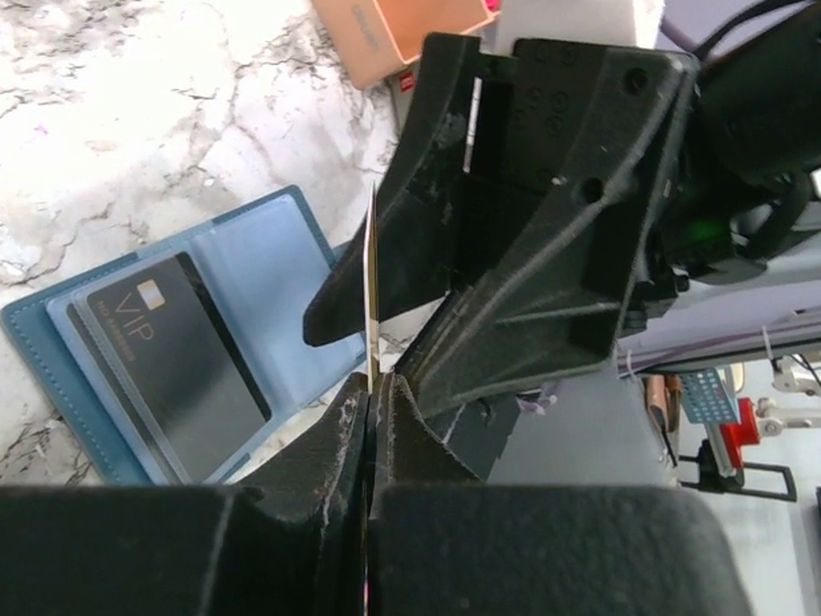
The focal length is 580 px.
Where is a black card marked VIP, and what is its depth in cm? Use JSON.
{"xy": [154, 312], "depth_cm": 23.0}
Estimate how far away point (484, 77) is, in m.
0.21
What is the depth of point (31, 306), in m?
0.20
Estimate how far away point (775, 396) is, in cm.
131.0
